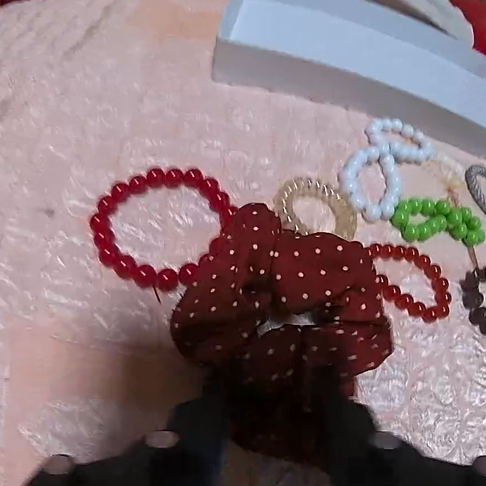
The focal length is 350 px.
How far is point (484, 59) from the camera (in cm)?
31.2
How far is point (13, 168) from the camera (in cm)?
14.2
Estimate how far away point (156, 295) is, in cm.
13.5
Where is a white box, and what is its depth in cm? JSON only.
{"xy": [314, 42], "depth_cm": 25.3}
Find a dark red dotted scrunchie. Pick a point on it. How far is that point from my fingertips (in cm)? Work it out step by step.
Where the fingertips would meet: at (269, 385), depth ~ 13.1 cm
Dark red dotted scrunchie: at (282, 304), depth ~ 11.6 cm
Ahead = object depth - fingertip depth = 11.6 - 13.1 = -1.5 cm
Right of the fingertips ~ 0.4 cm
Down from the fingertips ~ -3.1 cm
Total distance = sqrt(ahead**2 + right**2 + down**2) = sqrt((-1.5)**2 + 0.4**2 + (-3.1)**2) = 3.5 cm
